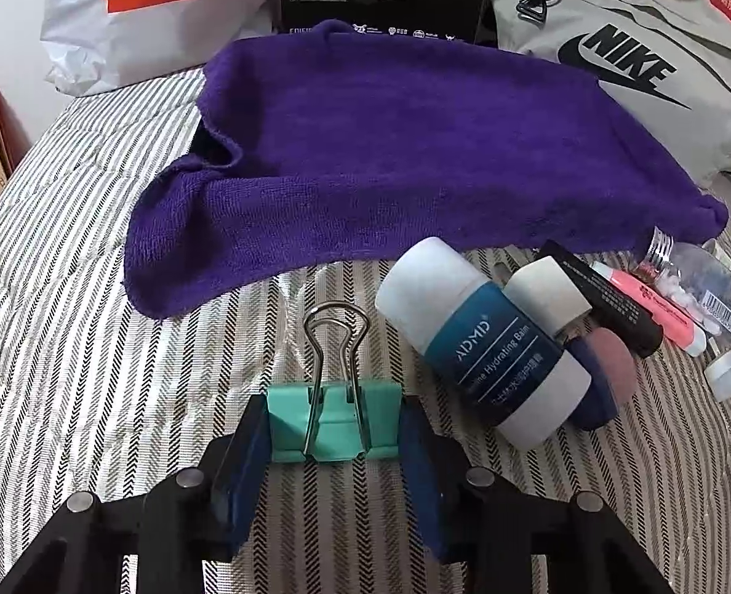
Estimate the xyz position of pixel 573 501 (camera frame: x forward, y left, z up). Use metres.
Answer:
(0.065, -0.047, -0.044)

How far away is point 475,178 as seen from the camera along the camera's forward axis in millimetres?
147

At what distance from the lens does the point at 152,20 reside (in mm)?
215

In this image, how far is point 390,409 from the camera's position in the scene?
111 millimetres

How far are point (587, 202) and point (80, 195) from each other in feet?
0.936

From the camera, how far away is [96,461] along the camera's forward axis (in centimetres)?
10.1

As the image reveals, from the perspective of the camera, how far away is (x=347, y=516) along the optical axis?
4.10 inches

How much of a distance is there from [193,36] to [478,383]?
1.139 ft

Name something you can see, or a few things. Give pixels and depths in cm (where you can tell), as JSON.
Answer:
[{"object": "white-and-blue balm bottle", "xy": [487, 345], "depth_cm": 11.0}, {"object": "purple towel", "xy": [401, 160], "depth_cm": 20.1}, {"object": "teal binder clip", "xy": [333, 425], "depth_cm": 10.9}, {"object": "pink-and-navy sponge", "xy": [607, 369], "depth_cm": 12.1}, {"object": "clear bottle", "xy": [709, 277]}, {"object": "pink tube", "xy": [653, 308], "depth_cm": 15.3}]

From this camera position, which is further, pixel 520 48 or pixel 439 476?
pixel 520 48

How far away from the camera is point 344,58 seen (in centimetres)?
26.0

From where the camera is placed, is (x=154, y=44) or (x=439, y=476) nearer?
(x=439, y=476)

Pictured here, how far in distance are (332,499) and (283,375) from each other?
0.154 ft

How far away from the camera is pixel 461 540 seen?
60 millimetres

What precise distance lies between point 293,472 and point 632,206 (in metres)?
0.201

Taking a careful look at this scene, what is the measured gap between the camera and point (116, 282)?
0.481 ft

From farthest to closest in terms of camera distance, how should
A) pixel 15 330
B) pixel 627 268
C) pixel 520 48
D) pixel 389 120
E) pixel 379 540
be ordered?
pixel 520 48
pixel 389 120
pixel 627 268
pixel 15 330
pixel 379 540

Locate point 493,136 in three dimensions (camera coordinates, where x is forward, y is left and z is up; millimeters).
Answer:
(231, -89, 109)
